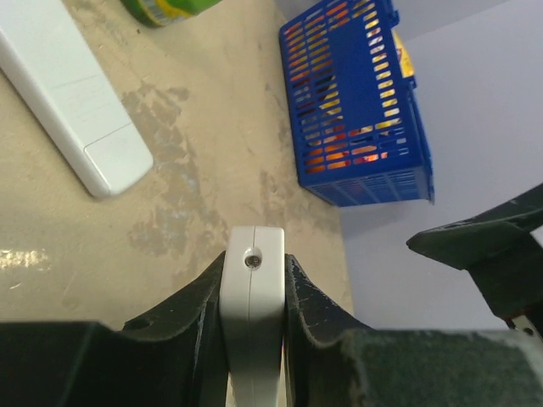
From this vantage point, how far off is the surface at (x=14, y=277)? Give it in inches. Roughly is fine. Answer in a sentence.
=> The estimated depth of the surface at (x=14, y=277) from the camera is 6 inches.
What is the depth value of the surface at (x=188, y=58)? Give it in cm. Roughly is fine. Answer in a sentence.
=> The surface at (x=188, y=58) appears at a camera distance of 34 centimeters.
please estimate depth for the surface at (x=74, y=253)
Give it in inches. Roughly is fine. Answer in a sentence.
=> From where the picture was taken, the surface at (x=74, y=253) is about 7 inches away.
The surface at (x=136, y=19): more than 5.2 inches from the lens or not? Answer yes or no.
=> Yes.
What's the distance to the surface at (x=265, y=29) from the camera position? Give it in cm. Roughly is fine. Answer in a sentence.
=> The surface at (x=265, y=29) appears at a camera distance of 58 centimeters.
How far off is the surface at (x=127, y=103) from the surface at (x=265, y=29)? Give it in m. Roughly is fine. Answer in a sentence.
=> The surface at (x=265, y=29) and the surface at (x=127, y=103) sit about 0.42 meters from each other.
